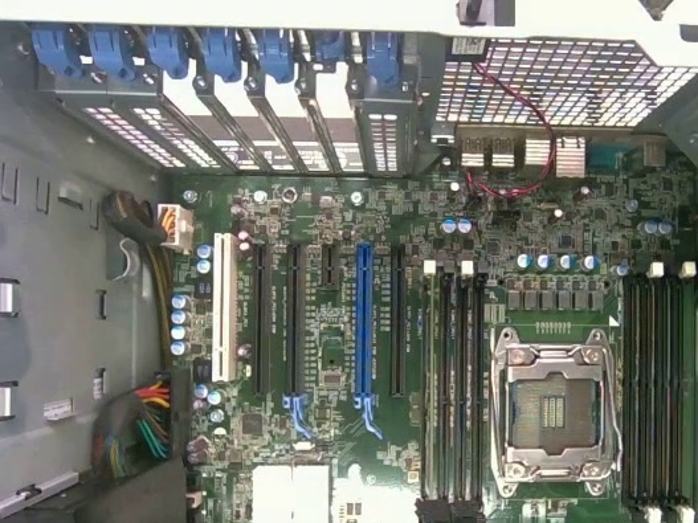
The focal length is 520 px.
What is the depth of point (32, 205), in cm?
20.7
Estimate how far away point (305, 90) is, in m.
0.21
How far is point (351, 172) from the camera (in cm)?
31.7
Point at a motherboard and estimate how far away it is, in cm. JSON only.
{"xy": [399, 340], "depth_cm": 32.0}
